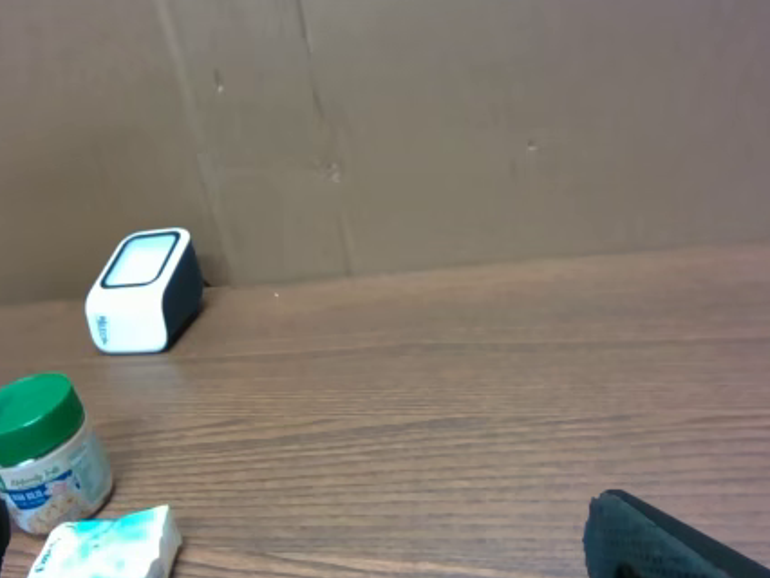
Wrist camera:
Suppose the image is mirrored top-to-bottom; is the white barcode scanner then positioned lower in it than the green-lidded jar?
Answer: Yes.
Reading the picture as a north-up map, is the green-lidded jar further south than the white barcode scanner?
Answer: Yes.
